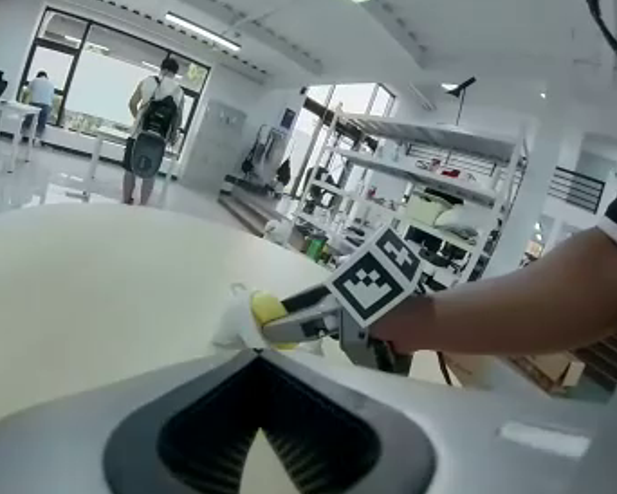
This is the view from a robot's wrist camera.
Question: The point at 266,303 — depth? (in m) Roughly is fine. Leave out the unit.
Answer: 0.39

Question: I need the actual distance from the point at 266,303 to the surface at 17,292, not the on-screen one. (in m) Roughly is fine. Leave out the unit.
Answer: 0.35

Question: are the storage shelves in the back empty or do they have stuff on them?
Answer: They have stuff on them.

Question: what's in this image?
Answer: A wrist-camera view of a bright workspace where an arm reaches in from the right with a marker-tagged gripper at a pale table, with metal shelving and people in the background.

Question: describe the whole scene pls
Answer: A fisheye view looks across a pale tabletop, where a gripper with black-and-white square markers is closing on something yellow and white, with a person's arm behind it. Behind the table is a bright room with big windows, white shelving loaded with assorted items, and some clothes hanging on a rack. A person wearing a backpack stands toward the left with their back to the camera, and another person is by the windows at the far left.

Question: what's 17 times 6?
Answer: 102

